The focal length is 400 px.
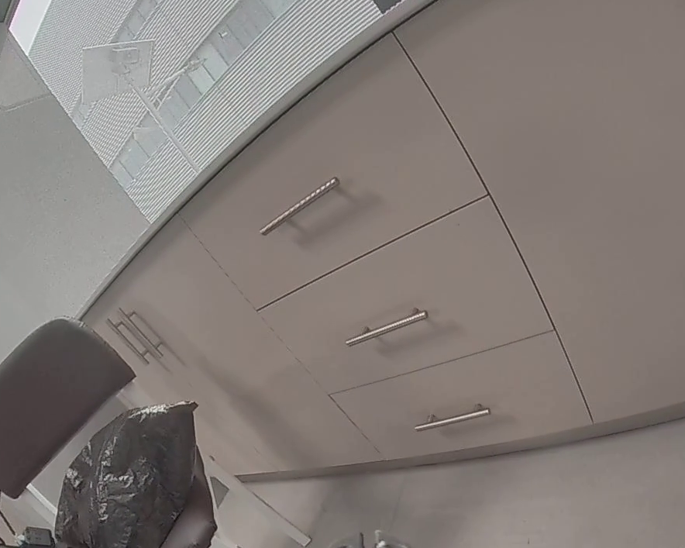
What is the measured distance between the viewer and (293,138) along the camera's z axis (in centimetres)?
52.1

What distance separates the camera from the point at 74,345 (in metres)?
0.69

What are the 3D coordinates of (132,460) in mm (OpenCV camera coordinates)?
(-284, 240, 465)

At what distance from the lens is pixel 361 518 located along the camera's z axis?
865 mm

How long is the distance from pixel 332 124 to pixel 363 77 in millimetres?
69

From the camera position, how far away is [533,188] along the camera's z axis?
44.8 centimetres

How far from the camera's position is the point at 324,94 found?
478 millimetres

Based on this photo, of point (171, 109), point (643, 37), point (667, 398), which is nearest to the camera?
point (643, 37)

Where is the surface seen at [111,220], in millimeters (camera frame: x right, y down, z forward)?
(-862, -217, 1400)

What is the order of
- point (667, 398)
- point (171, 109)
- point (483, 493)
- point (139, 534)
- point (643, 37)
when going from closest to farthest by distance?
point (643, 37) → point (139, 534) → point (667, 398) → point (483, 493) → point (171, 109)

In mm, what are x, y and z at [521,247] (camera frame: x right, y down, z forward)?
(229, -38, 490)

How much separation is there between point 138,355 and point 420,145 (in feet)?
2.88

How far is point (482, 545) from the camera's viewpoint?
2.047ft

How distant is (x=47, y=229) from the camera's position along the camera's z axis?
49.18 inches

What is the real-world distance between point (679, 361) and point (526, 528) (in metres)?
0.40

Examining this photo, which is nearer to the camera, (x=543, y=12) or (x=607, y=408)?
(x=543, y=12)

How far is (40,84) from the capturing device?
1.29 meters

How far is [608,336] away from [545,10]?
424 mm

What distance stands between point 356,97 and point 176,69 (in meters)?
0.85

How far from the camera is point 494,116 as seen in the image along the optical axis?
426mm

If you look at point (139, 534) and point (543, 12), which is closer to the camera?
point (543, 12)

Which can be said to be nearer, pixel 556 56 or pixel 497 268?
pixel 556 56

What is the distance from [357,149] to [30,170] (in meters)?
1.40
